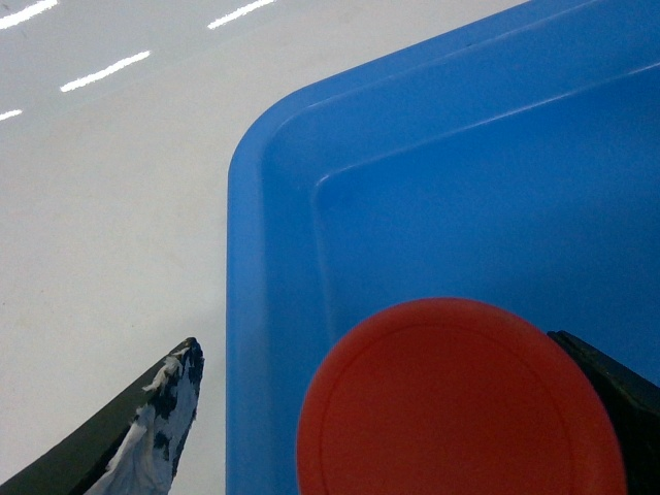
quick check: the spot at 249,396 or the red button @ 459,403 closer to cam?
the red button @ 459,403

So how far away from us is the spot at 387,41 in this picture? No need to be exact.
9 inches

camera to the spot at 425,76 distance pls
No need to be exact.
6 inches

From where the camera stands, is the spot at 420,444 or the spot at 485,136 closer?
the spot at 420,444

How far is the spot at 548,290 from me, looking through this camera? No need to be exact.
5 inches

